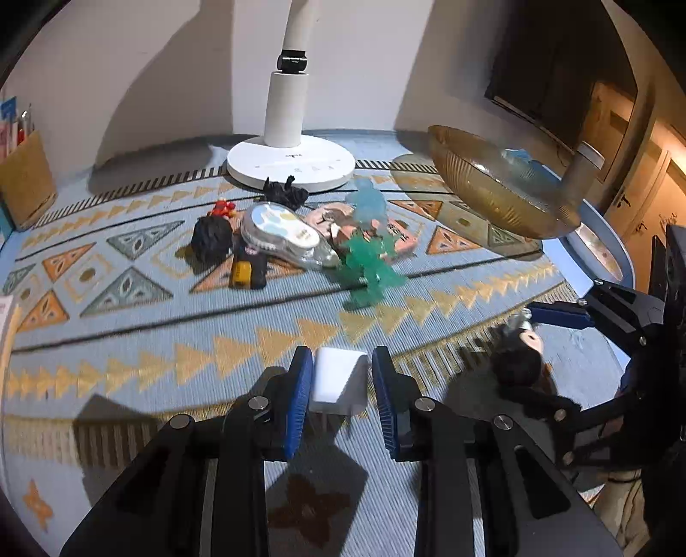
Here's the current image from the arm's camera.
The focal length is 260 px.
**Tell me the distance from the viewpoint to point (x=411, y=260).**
22.2cm.

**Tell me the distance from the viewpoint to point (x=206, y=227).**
16.3cm.

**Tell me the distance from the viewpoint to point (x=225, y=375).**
13.1cm.

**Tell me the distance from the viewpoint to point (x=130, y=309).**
14.0cm.

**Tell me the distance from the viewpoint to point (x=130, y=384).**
11.0cm.

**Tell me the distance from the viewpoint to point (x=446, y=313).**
19.0cm.

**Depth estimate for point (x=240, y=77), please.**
25.6cm.

